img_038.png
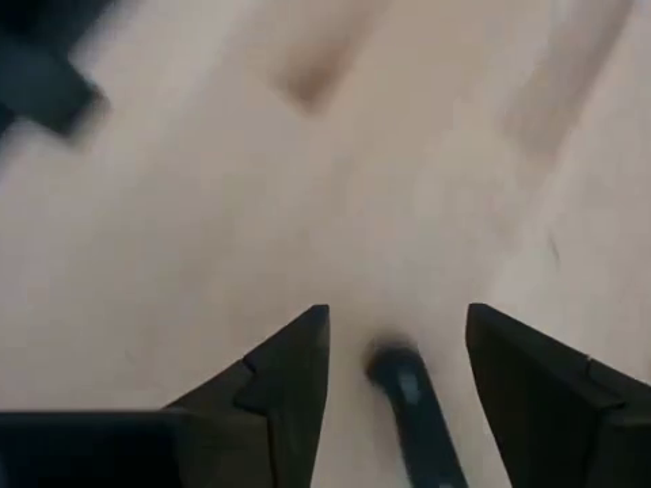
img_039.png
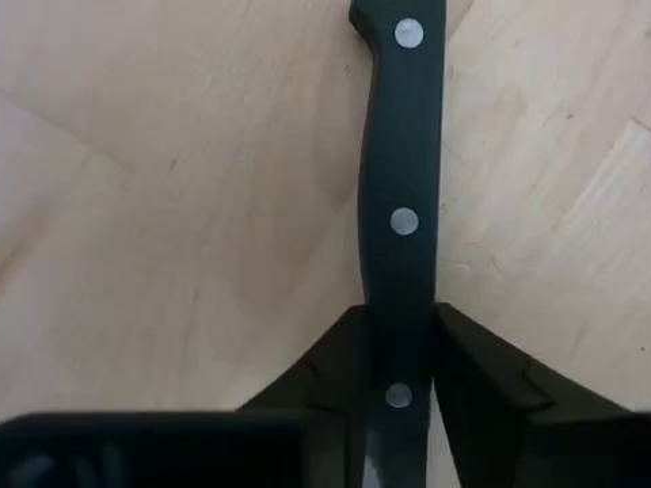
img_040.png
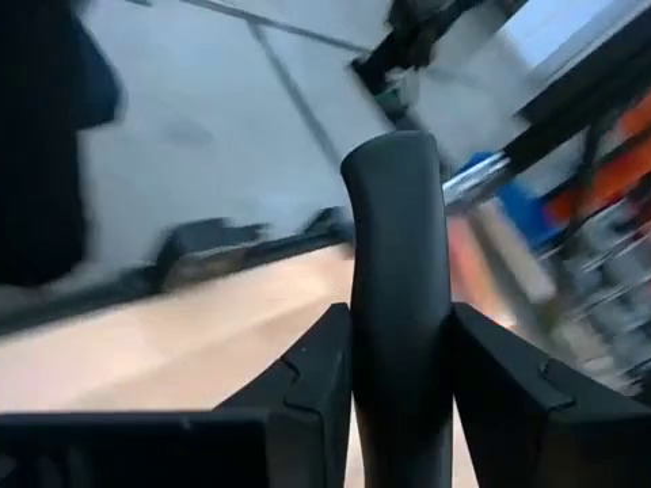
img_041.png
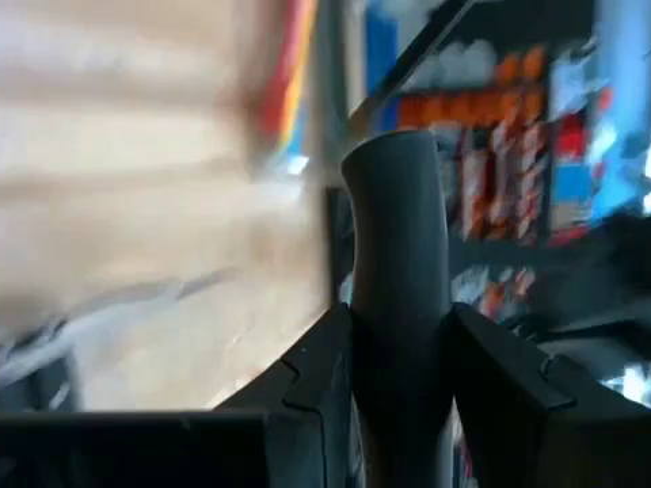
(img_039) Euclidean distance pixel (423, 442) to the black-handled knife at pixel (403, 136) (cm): 6
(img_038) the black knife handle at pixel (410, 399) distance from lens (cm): 15
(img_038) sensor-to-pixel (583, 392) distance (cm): 6
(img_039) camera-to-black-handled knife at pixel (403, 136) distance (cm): 8
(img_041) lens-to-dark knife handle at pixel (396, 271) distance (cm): 9
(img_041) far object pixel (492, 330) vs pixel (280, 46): pixel (280, 46)
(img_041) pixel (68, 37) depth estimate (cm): 26
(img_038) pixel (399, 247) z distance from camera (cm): 17
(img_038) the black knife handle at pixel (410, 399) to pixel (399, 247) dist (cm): 6
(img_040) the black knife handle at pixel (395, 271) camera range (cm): 9
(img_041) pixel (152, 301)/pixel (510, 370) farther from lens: pixel (152, 301)
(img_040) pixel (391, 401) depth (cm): 9
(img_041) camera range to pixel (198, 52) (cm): 36
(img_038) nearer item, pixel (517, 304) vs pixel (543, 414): pixel (543, 414)
